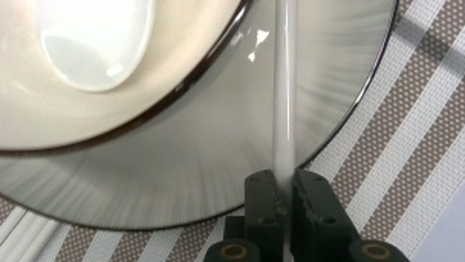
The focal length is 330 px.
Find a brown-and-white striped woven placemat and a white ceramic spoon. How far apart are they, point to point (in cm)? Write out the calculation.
Brown-and-white striped woven placemat: at (425, 126), depth ≈ 13.7 cm
White ceramic spoon: at (94, 37), depth ≈ 13.3 cm
Offset across the image ≈ 14.0 cm
Depth offset = 13.7 − 13.3 = 0.4 cm
Distance = √(offset across the image² + depth offset²) = √(14.0² + 0.4²) = 14.0 cm
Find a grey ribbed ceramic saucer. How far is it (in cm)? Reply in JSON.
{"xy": [236, 163], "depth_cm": 13.0}
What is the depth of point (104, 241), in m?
0.151
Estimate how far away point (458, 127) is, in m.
0.136
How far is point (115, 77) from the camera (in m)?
0.134
